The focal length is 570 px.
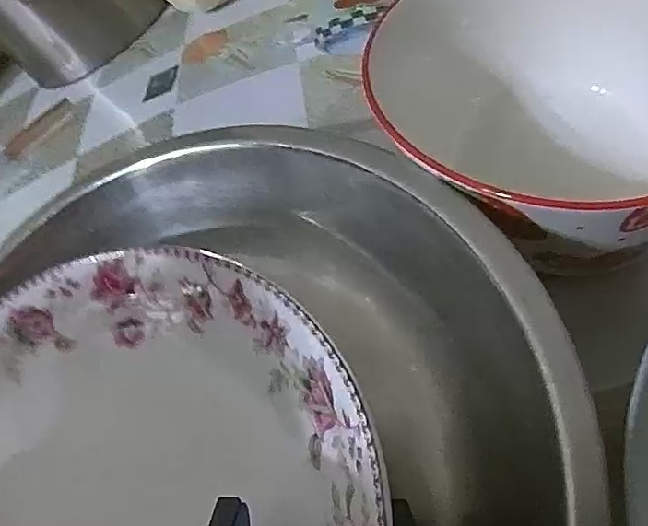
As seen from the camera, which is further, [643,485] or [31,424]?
[31,424]

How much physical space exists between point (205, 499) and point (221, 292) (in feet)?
0.19

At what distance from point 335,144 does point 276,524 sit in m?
0.10

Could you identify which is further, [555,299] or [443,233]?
[555,299]

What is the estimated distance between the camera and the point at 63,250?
190 mm

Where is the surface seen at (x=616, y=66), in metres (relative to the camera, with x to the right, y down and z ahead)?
(0.104, -0.075, 0.177)

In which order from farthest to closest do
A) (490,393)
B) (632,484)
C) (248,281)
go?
(248,281) > (490,393) > (632,484)

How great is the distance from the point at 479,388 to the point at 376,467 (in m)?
0.03

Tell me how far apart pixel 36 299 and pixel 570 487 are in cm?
16.8

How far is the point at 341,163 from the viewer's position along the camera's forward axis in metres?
0.15

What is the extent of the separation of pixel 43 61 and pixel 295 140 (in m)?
0.28

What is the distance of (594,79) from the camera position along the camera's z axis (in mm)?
187

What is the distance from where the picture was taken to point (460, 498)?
11.9cm

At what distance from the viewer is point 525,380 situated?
4.24 inches

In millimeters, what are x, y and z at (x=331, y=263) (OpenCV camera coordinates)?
(2, 0, 160)

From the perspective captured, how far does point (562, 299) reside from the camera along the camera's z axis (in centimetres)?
16.8

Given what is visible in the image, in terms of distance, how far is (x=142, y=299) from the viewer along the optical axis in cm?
16.9

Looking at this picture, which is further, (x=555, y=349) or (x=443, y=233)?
(x=443, y=233)

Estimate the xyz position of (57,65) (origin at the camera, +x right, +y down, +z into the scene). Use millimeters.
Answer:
(-178, -143, 344)

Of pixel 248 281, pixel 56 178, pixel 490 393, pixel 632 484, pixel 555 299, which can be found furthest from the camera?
pixel 56 178

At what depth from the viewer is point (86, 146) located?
0.30 m

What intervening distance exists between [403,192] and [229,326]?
0.195ft

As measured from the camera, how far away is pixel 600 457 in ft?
0.30
